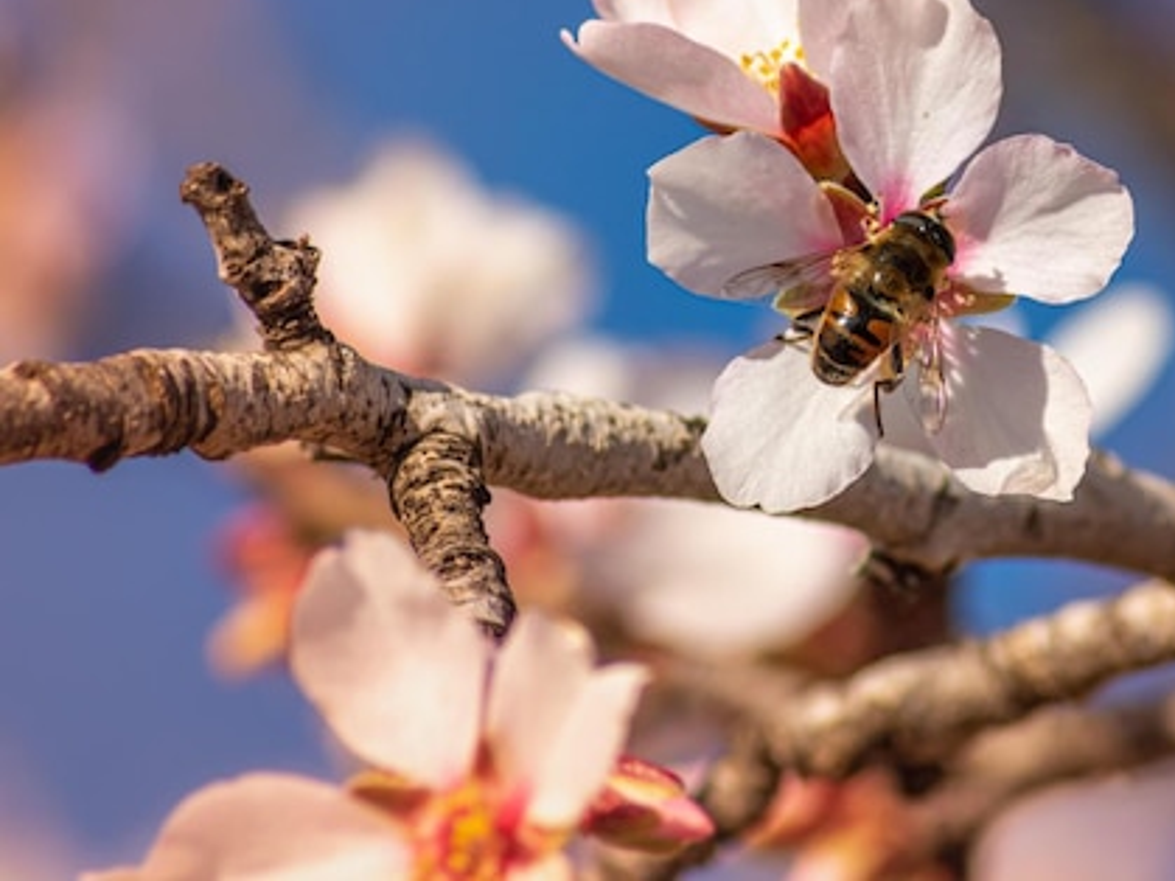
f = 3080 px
- How far is the honey bee at 870,307 located from the blossom bud at 646,809 in inches?
- Around 1.5 inches.
- Compute the norm of the vector from the point at 1109,638 to the pink flower cluster at 862,197. [inches]
- Around 2.5 inches.
- please estimate depth for the honey bee at 870,307
[inches]
- Around 8.4 inches.
- Estimate the distance between the camera and the pink flower cluster at 862,197. [inches]
- Around 8.8 inches.
- the point at 1109,638 further from lens than the blossom bud at 646,809
- Yes.
- What depth does the camera see the point at 402,643 at in inches?
- Around 7.5 inches.
- Say the depth of the point at 436,509. [inches]
- Around 7.8 inches.
- distance from camera to the point at 1030,242 in inches?
- Around 8.4 inches.
